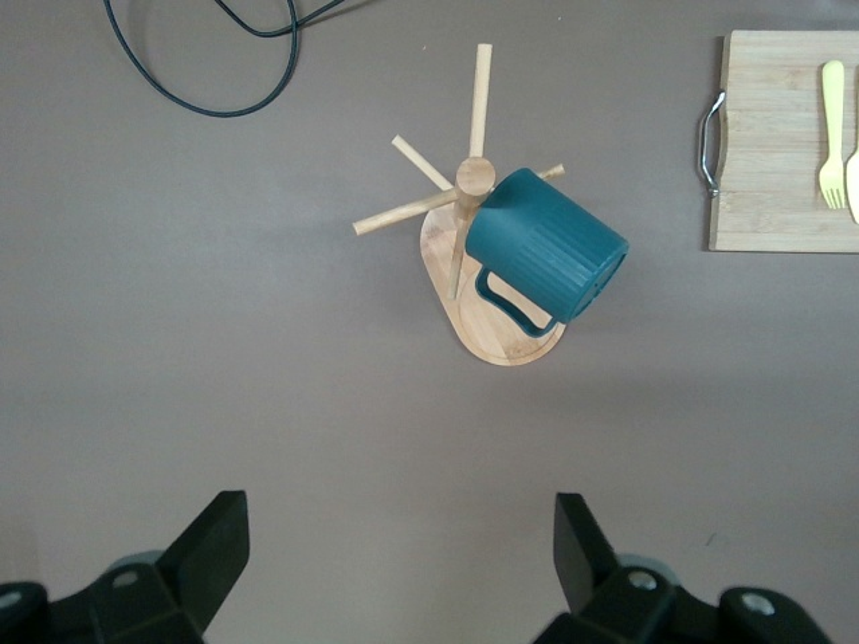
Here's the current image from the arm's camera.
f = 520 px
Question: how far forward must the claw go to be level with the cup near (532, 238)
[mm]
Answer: 187 mm

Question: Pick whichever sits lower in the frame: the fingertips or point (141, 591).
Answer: point (141, 591)

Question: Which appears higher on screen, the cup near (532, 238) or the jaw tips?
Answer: the cup near (532, 238)

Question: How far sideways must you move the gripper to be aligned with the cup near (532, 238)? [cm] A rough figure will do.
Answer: right: 7 cm

